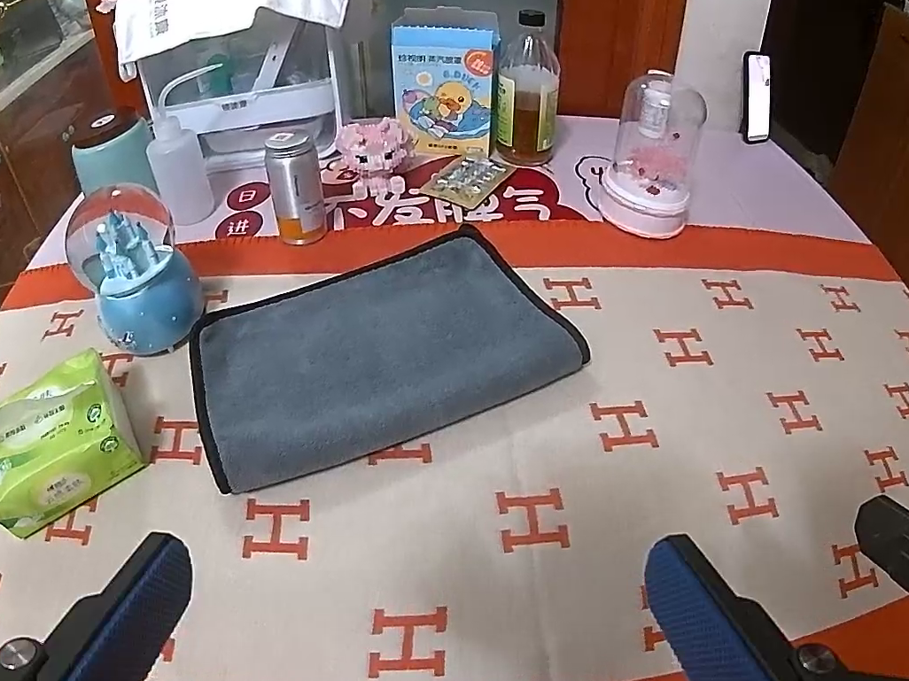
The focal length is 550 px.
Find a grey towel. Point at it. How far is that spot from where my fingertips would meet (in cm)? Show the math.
Where the fingertips would meet: pixel (410, 526), depth ~ 13.1 cm
Grey towel: pixel (314, 378), depth ~ 42.6 cm
Forward = object depth - fingertip depth = 42.6 - 13.1 = 29.5 cm
Right of the fingertips ~ -7.6 cm
Down from the fingertips ~ -3.9 cm
Total distance = sqrt(forward**2 + right**2 + down**2) = sqrt(29.5**2 + (-7.6)**2 + (-3.9)**2) = 30.7 cm
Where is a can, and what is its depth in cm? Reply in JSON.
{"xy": [290, 154], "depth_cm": 48.0}
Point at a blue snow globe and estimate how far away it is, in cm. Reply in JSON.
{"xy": [122, 254], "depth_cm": 40.4}
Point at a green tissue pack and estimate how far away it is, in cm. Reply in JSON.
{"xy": [58, 442], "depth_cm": 33.6}
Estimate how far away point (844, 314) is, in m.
0.474
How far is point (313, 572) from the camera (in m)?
0.340
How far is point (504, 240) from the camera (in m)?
0.547
